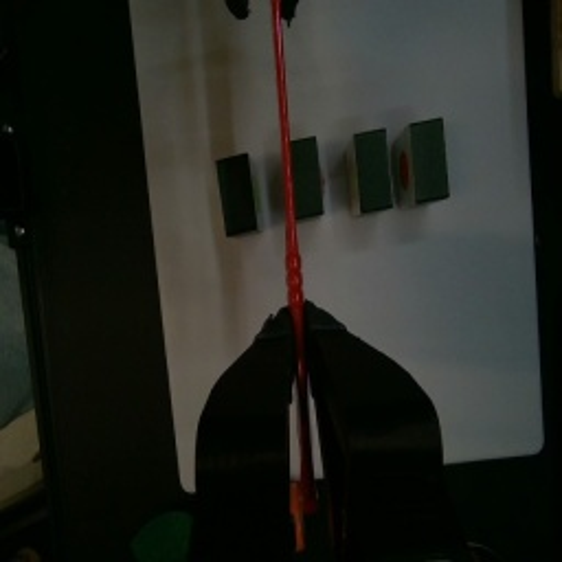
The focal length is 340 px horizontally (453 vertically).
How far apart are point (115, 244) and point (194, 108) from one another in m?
0.096

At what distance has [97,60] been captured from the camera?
0.819 ft

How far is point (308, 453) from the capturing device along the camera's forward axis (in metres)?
0.110

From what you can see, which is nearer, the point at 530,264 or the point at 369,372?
the point at 369,372

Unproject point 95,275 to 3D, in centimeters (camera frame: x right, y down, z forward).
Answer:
(-14.3, -0.4, 26.0)

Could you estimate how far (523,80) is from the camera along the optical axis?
0.230 m

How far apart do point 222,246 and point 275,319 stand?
0.447 feet

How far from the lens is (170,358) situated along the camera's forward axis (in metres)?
0.260

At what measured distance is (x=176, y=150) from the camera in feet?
0.817

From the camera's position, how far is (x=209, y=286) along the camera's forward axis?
0.834 feet

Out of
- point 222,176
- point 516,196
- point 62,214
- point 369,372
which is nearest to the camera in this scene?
point 369,372

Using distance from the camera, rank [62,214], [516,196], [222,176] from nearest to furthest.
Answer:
[222,176]
[516,196]
[62,214]

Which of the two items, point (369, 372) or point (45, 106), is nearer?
point (369, 372)

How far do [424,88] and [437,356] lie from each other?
14.1 cm

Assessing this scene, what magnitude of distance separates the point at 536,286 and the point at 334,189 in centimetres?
15.0

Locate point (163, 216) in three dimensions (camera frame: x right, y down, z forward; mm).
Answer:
(-88, -36, 253)

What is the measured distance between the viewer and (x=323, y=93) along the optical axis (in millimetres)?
239

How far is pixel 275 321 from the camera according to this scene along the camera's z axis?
0.400 feet

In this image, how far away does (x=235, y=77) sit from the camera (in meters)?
0.243

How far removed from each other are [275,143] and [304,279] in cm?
7.5

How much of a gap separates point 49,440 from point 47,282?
0.312 feet

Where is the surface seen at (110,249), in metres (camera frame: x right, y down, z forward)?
(-0.130, -0.018, 0.258)

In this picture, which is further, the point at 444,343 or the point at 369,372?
the point at 444,343
